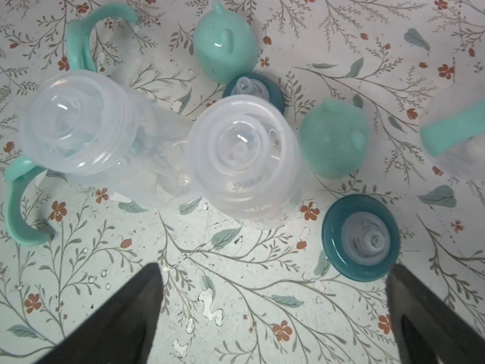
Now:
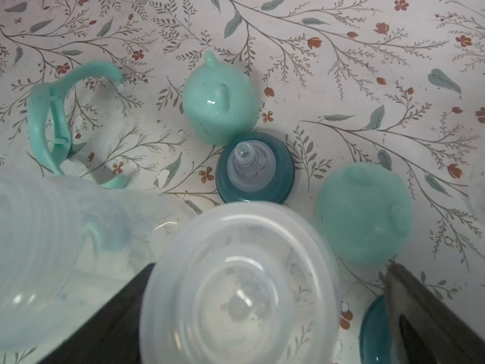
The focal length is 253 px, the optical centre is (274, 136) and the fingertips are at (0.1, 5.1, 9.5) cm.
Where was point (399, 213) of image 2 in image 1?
[358, 135]
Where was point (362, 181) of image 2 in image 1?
[333, 112]
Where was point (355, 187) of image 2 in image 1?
[328, 115]
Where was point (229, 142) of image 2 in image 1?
[232, 81]
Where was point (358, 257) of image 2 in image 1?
[326, 170]
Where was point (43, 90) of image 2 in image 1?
[77, 25]
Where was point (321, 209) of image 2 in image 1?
[301, 134]
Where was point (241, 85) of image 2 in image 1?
[243, 32]
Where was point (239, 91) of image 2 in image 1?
[242, 37]
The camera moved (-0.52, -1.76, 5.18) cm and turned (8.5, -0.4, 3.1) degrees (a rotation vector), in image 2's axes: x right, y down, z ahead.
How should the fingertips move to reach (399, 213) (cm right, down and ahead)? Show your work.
Same point in image 1: (358, 135)
Lens distortion: small, but non-square pixels can throw off triangulation
Estimated depth ≈ 15.5 cm
Right of the camera ≈ 7.7 cm
Down from the camera ≈ 4.4 cm
Offset = (right, down, depth) − fingertips = (7.7, 4.4, 15.5) − (0.1, 5.1, 9.5) = (7.6, -0.7, 6.0) cm
Would the fingertips close on that exact spot? no
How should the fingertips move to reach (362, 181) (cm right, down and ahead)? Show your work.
Same point in image 1: (333, 112)
Lens distortion: small, but non-square pixels can throw off triangulation
Estimated depth ≈ 16.2 cm
Right of the camera ≈ 5.6 cm
Down from the camera ≈ 2.7 cm
Offset = (right, down, depth) − fingertips = (5.6, 2.7, 16.2) − (0.1, 5.1, 9.5) = (5.5, -2.4, 6.7) cm
Would the fingertips close on that exact spot? no
